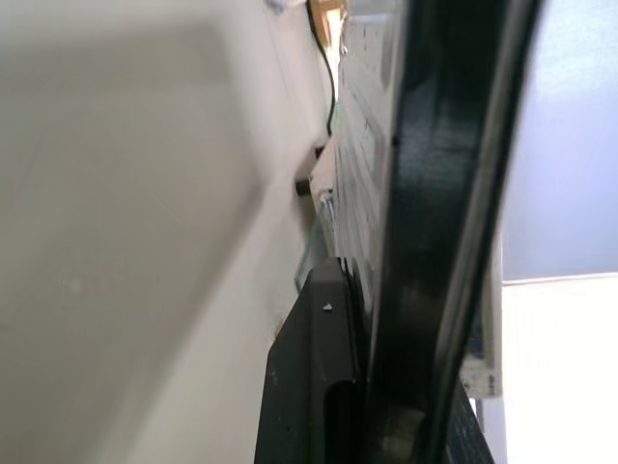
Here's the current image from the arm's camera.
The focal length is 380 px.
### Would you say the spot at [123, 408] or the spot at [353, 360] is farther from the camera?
the spot at [123, 408]

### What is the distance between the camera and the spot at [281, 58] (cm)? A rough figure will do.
39 centimeters

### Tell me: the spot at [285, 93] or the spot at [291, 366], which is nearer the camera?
the spot at [291, 366]

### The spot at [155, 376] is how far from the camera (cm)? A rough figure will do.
16 centimeters

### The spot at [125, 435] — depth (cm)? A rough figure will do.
14 centimeters

